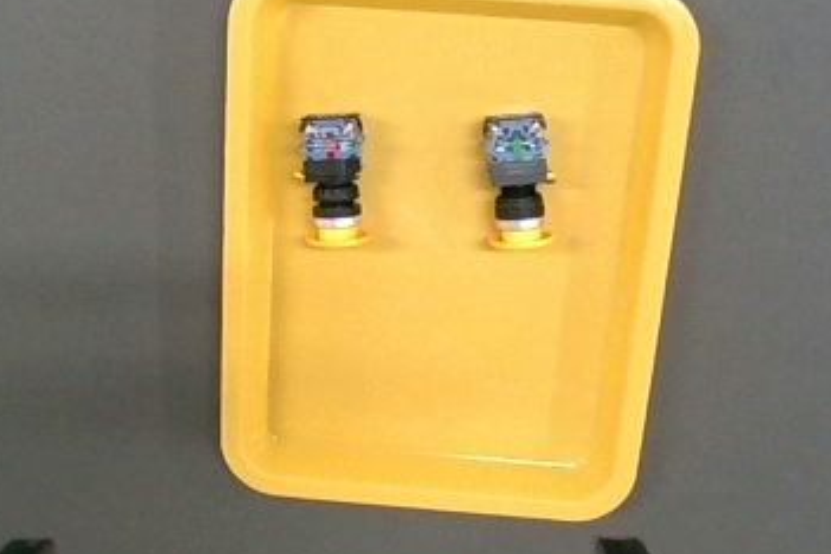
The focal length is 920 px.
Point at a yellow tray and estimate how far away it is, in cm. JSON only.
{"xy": [422, 365], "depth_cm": 59.3}
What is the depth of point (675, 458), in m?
0.597
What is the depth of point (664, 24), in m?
0.505
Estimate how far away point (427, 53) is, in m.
0.542
